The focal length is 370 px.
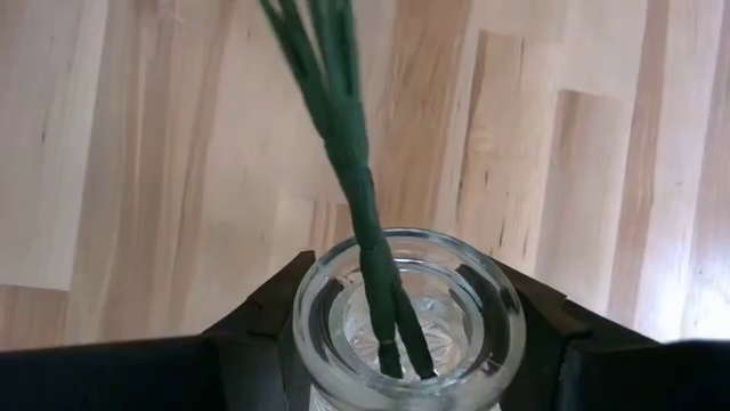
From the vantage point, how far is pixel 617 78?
0.196m

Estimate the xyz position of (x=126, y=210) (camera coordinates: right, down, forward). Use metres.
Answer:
(-0.115, 0.002, 0.171)

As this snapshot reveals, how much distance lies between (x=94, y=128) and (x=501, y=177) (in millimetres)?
198

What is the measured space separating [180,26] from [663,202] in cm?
26.4

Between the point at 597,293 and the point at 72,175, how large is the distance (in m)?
0.267

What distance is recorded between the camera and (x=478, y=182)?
0.621 feet

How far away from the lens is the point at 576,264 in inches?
7.68

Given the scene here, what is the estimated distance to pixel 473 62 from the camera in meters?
0.188

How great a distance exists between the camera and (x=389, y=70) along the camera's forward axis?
184 mm

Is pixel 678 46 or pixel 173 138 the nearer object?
pixel 173 138

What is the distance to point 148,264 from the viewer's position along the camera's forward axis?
6.80 inches

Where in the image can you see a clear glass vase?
(455, 387)

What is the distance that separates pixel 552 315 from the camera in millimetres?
68

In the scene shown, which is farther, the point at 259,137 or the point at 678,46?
the point at 678,46

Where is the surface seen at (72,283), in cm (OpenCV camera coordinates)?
(-13.9, 3.6, 16.9)

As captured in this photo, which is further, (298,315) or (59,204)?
(59,204)

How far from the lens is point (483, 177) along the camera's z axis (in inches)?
7.46

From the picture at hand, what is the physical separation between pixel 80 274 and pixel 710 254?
12.76 inches
